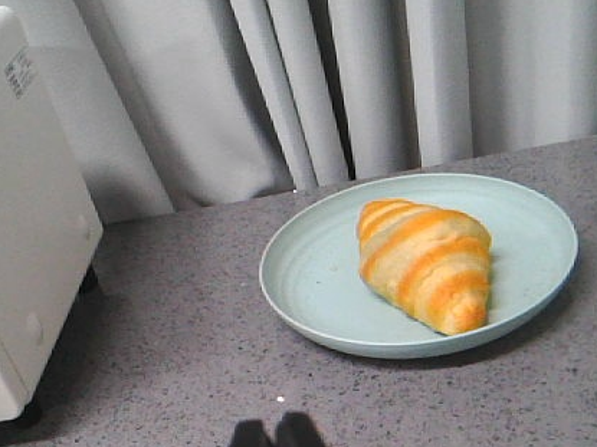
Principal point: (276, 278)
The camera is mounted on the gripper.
Give the 3D coordinates of the bread relative to the camera origin, in m, with the axis convention x forward, y right, z up. -> [0.417, 0.088, 0.012]
